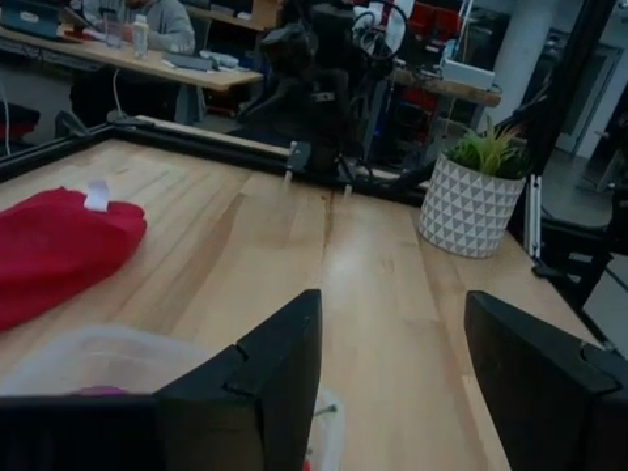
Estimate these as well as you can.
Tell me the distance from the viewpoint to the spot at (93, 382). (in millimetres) 286 mm
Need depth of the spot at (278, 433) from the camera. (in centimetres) 6.9 cm
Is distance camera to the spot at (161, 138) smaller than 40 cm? Nope
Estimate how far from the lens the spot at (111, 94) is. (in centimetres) 270.5 cm
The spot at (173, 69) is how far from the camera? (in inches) 81.2 in
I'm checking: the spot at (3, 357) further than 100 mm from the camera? Yep
